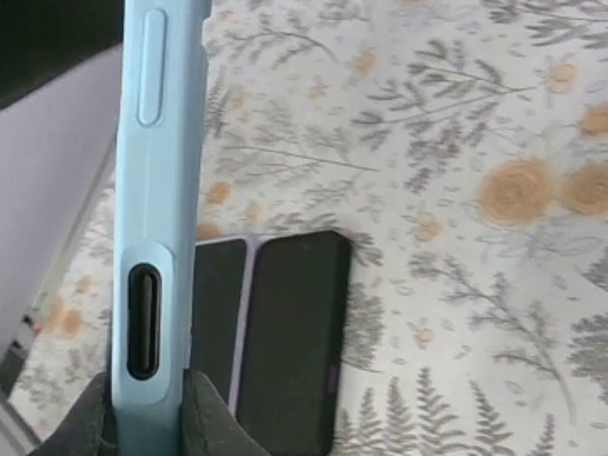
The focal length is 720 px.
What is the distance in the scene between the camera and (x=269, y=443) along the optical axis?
46.1 centimetres

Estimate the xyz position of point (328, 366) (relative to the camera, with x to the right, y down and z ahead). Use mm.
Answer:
(14, 87, 458)

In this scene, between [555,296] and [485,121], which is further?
[485,121]

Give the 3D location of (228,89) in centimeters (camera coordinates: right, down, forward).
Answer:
(-6.6, -11.5, 61.8)

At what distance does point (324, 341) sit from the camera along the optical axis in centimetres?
46.3

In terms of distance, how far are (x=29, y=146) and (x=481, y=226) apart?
18.87 inches

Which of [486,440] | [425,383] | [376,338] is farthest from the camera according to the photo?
[376,338]

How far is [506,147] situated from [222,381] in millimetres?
232

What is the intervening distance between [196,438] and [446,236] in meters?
0.365

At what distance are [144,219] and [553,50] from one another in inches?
15.38

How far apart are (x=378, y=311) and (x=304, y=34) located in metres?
0.239

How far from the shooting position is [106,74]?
759mm

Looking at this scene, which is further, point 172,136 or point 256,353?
point 256,353

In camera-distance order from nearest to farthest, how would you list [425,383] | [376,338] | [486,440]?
[486,440] → [425,383] → [376,338]

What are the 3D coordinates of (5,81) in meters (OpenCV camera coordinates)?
(-0.088, -0.044, 0.206)

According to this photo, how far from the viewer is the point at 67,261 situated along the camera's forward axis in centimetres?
70.1

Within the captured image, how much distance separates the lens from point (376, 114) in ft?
1.688

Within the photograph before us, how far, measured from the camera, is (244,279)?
1.701 ft

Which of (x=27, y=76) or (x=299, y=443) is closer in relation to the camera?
(x=27, y=76)

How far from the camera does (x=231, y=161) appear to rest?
0.587 metres

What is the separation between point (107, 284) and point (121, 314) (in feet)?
1.763

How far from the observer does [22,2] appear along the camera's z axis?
199mm

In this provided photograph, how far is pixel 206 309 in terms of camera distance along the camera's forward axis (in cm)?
53.1
